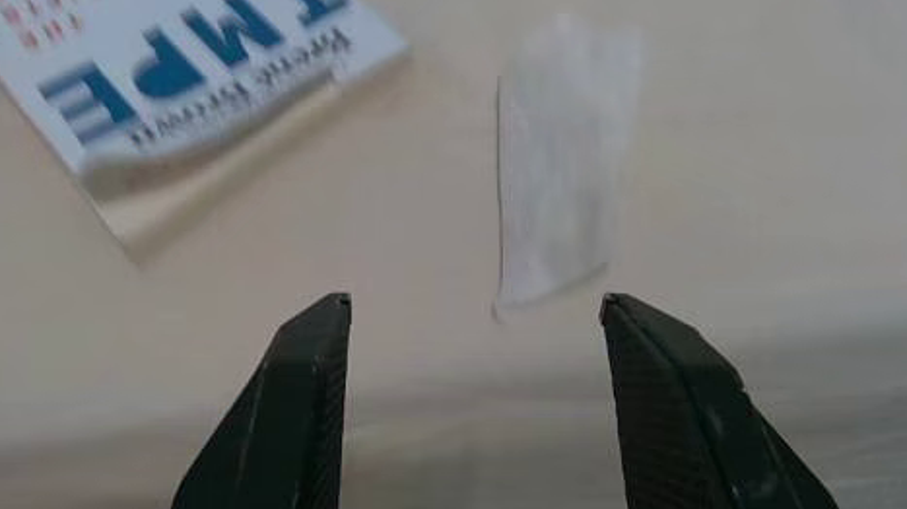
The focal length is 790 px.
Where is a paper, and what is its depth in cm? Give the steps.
Location: (564, 154)
Endpoints: (497, 162), (619, 163)
Apparent size = √((619 - 497)² + (163 - 162)²) = 122 px
Actual size ≈ 4.6 cm
Distance from the camera = focal length · actual size / apparent size = 790 · 4.6 / 122 = 29.8 cm
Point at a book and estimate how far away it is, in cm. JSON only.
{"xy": [142, 20], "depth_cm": 32.9}
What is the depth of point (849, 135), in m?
0.297
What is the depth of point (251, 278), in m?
0.296
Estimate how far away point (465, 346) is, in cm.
28.1
